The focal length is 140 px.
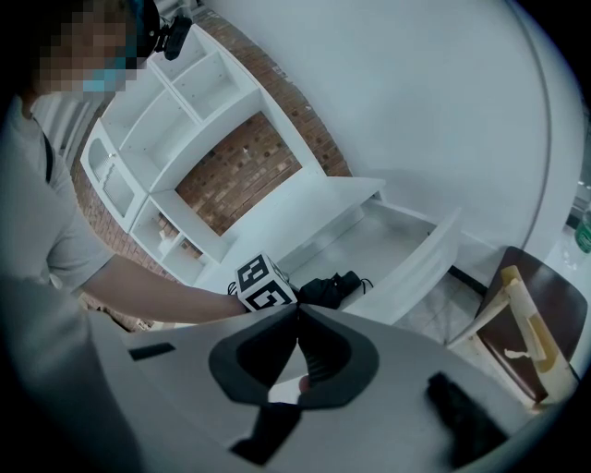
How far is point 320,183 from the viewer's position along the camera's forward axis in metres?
0.599

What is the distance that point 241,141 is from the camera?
2.440 ft

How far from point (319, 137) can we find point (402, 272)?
38.85 inches

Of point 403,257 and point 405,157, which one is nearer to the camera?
point 403,257

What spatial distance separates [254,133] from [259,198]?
418 millimetres

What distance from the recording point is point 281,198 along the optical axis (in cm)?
83.5

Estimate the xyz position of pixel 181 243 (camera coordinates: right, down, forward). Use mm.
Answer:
(-859, 70, 864)

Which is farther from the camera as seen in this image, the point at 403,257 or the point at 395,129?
the point at 395,129

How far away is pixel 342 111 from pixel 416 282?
0.832 m

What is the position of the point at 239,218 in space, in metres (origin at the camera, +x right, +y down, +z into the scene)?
(-0.398, -0.107, 0.923)

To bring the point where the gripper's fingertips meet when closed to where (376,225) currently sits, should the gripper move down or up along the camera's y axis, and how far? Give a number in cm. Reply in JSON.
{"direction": "up", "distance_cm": 7.7}

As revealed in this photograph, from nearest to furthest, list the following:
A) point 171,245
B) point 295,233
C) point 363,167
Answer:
point 295,233 → point 171,245 → point 363,167

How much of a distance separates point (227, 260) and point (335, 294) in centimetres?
57.3

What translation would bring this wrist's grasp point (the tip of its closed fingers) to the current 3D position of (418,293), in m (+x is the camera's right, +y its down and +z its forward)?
(0.222, 0.052, 0.084)

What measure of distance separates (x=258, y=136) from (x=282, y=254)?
799 mm

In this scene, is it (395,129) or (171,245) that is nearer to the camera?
(395,129)

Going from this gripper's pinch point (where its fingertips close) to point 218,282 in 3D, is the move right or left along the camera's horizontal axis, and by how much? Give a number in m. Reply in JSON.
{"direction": "left", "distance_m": 0.318}

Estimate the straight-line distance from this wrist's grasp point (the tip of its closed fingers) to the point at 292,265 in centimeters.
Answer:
34.8

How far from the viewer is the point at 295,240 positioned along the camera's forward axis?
1.194 ft

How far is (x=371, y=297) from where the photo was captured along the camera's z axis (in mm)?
163

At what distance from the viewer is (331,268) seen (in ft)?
1.257

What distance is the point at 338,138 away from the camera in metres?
0.788

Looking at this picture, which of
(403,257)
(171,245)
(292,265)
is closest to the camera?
(403,257)

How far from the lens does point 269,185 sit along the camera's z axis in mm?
889

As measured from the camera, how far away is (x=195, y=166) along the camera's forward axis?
0.725 metres

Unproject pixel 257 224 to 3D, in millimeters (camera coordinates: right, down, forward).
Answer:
(-218, -49, 742)

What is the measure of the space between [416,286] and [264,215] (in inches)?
29.47
